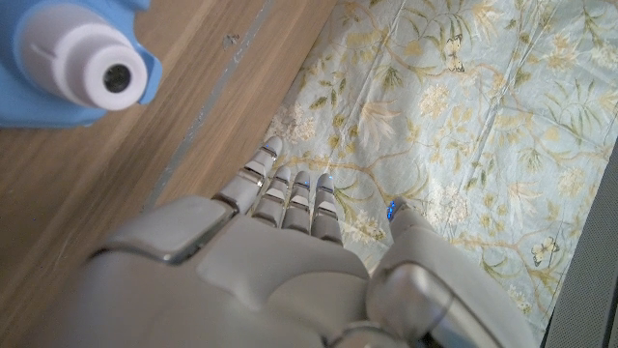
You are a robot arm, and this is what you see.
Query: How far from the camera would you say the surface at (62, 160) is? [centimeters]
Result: approximately 13.7cm
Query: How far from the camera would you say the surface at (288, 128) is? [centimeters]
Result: approximately 52.0cm
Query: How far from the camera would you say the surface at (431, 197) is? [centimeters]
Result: approximately 52.4cm
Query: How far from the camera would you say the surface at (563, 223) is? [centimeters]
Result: approximately 56.6cm
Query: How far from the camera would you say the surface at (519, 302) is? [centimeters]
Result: approximately 55.5cm
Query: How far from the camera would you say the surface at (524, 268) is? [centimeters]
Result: approximately 55.8cm
